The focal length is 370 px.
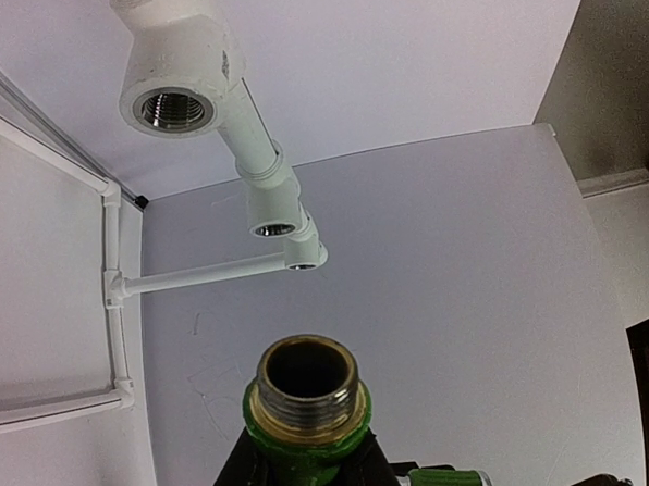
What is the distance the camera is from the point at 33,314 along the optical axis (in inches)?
15.37

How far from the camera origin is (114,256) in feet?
1.92

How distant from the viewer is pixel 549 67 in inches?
22.63

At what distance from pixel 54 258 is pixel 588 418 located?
0.96m

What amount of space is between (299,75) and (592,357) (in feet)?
2.43

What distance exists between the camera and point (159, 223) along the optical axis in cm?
77.5

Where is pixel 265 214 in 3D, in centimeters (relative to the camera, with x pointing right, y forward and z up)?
(-3.9, 24.1, 1.9)

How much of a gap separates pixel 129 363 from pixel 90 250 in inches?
8.55

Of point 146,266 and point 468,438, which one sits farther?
point 146,266

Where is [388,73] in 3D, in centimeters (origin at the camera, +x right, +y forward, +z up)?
(10.8, 57.0, 28.3)

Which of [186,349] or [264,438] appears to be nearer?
[264,438]

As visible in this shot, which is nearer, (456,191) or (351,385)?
(351,385)

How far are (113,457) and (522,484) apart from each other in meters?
0.71

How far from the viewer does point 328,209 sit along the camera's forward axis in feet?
2.43

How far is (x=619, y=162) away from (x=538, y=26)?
3.036 feet

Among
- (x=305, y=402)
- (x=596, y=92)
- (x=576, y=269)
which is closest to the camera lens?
(x=305, y=402)

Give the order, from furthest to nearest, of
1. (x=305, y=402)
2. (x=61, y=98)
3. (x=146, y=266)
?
(x=146, y=266), (x=61, y=98), (x=305, y=402)

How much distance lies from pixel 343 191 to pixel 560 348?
21.00 inches

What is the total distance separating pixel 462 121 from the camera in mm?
720

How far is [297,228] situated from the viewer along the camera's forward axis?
0.850 feet

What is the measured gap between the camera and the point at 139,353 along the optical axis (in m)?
0.64

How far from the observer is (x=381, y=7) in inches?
17.46

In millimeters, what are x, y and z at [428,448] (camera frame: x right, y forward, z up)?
(184, 565, -359)
